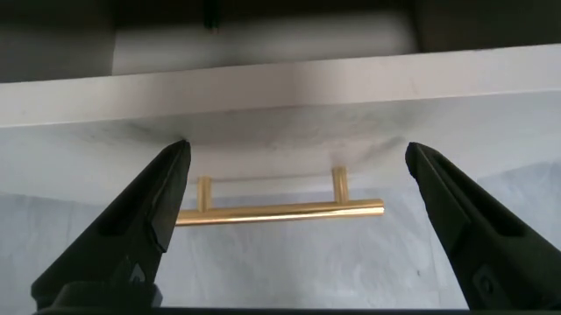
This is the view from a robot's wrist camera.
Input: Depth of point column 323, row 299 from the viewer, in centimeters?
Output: ~59.8 cm.
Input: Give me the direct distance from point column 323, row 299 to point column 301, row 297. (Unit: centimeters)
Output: ~4.6 cm.
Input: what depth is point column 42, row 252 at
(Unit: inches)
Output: ~26.6 in.
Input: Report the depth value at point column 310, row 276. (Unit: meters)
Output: ~0.614 m.
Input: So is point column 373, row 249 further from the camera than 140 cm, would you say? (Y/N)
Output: N.
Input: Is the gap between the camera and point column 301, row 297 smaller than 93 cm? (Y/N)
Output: Y.
